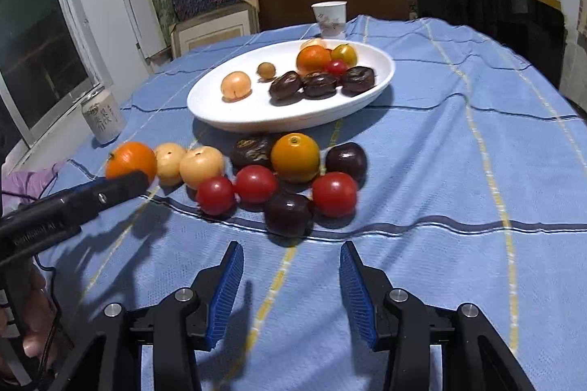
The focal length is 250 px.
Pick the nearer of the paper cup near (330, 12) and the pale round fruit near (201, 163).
the pale round fruit
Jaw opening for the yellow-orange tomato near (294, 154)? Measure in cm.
3.5 cm
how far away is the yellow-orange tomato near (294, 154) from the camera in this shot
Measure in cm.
17.3 cm
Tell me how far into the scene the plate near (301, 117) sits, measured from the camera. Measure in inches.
7.7 in
